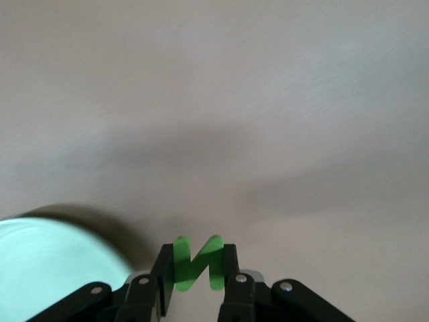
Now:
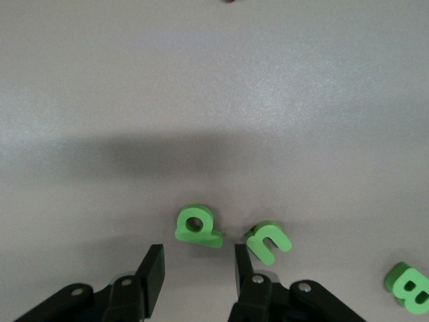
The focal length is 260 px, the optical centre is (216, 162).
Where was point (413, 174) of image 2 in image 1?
out of view
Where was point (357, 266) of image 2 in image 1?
out of view
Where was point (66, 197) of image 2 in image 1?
out of view
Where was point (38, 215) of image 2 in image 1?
[413, 230]
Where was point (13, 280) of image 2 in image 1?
[391, 281]
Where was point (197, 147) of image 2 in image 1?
out of view
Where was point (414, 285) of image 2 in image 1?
out of view
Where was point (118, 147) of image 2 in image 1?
out of view
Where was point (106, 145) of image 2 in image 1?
out of view
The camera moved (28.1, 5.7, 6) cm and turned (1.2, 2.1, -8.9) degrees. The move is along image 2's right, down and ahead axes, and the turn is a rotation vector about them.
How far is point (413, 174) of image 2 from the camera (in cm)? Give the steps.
In image 1: out of view, so can't triangulate
Estimated depth ≈ 16.6 cm
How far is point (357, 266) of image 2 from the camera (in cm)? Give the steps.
In image 1: out of view, so can't triangulate
Estimated depth ≈ 17.5 cm
